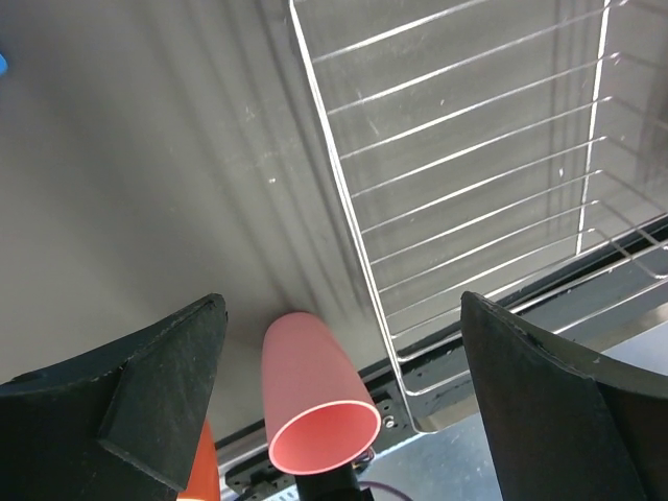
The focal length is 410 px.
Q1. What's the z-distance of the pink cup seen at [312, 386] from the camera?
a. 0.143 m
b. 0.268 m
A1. b

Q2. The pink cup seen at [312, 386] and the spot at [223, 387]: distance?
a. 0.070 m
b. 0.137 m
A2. b

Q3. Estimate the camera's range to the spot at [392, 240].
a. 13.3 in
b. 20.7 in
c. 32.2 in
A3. a

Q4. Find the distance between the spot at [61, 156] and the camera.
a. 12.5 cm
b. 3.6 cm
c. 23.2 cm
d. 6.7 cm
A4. c

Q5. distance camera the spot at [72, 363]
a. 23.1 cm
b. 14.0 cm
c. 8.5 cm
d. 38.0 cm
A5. c

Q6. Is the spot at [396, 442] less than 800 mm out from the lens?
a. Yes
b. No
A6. a

